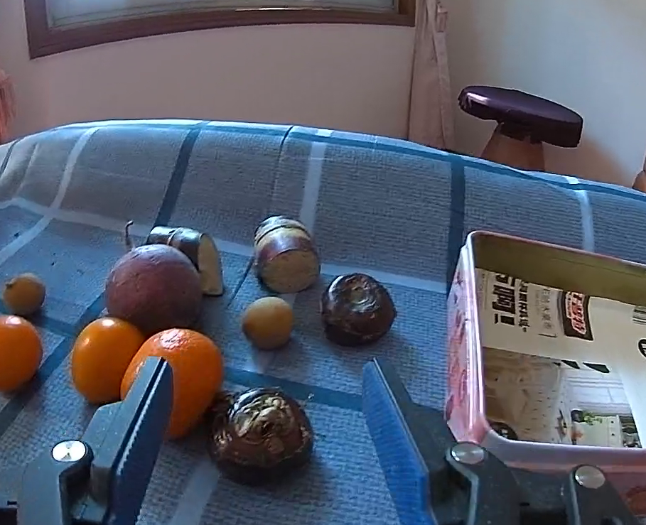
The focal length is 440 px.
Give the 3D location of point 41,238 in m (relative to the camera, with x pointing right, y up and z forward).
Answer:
(-0.214, 0.018, 0.285)

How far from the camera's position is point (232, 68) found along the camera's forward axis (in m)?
1.32

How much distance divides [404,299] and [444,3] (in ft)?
8.00

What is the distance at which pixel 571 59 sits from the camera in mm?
1840

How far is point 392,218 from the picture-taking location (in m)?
0.30

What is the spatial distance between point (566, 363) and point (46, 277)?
33.4cm

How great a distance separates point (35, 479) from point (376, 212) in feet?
0.88

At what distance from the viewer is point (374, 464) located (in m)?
0.17

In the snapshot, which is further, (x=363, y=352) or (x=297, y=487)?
(x=363, y=352)

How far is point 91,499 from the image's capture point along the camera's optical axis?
6.2 cm

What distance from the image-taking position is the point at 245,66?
1360mm

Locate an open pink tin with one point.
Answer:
(608, 465)

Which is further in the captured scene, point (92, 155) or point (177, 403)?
point (92, 155)

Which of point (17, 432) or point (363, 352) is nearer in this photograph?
point (17, 432)

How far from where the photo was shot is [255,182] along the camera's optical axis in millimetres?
312

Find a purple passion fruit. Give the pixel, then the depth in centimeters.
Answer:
(153, 289), 19.4 centimeters

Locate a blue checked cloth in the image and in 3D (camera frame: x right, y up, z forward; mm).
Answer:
(331, 206), at (6, 39, 304)

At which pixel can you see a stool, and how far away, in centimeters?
(519, 124), 168.9 centimeters

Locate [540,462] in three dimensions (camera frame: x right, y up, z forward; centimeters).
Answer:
(7.7, -6.8, 12.7)

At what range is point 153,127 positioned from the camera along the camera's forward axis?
0.34m

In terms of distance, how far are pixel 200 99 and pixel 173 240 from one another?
3.923 ft
